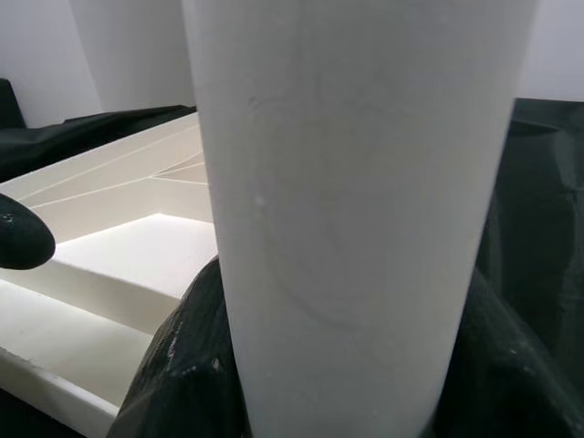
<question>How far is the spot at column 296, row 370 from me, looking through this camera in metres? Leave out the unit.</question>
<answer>0.055</answer>
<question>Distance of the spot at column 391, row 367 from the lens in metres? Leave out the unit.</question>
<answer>0.053</answer>
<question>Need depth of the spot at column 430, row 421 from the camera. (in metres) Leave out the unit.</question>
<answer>0.061</answer>
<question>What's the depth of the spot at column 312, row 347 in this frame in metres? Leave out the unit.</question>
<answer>0.053</answer>
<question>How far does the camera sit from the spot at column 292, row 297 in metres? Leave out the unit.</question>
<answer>0.052</answer>
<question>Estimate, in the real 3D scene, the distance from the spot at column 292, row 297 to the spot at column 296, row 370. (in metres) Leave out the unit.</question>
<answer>0.012</answer>
